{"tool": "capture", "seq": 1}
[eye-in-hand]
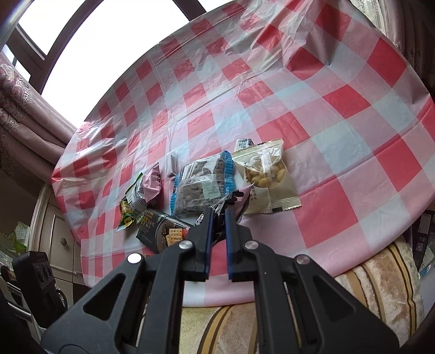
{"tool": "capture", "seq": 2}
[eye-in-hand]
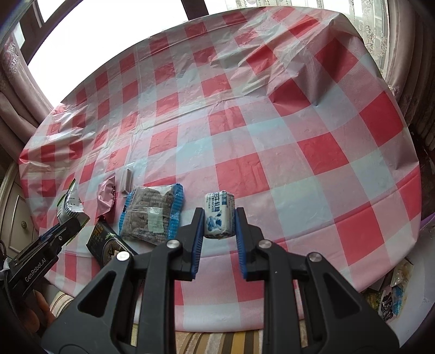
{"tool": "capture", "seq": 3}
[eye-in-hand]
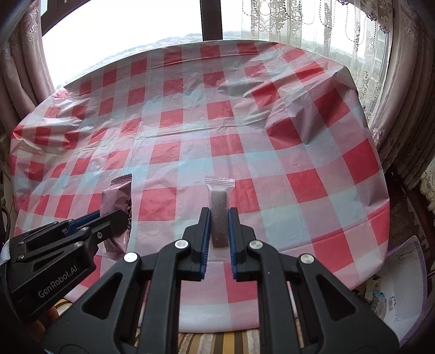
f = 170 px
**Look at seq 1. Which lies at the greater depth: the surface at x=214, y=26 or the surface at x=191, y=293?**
surface at x=214, y=26

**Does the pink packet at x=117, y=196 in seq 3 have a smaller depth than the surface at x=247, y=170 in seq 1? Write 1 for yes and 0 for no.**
1

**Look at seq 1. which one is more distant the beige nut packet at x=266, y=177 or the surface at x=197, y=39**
surface at x=197, y=39

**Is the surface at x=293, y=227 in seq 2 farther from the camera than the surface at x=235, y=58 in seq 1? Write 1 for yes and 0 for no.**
0

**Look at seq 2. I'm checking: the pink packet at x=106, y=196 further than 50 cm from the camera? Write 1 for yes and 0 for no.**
0

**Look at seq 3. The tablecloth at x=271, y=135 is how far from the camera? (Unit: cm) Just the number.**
31.1

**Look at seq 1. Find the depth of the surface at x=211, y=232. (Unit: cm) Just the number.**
9.1

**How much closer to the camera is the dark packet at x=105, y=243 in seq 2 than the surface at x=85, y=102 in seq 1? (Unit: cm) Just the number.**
36.7

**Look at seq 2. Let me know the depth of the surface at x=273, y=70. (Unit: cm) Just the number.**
25.2

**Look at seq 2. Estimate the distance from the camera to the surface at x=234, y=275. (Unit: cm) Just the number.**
13.8

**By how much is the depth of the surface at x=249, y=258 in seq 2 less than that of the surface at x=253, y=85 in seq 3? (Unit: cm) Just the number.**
28.7

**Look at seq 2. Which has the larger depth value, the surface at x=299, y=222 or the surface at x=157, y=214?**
surface at x=157, y=214

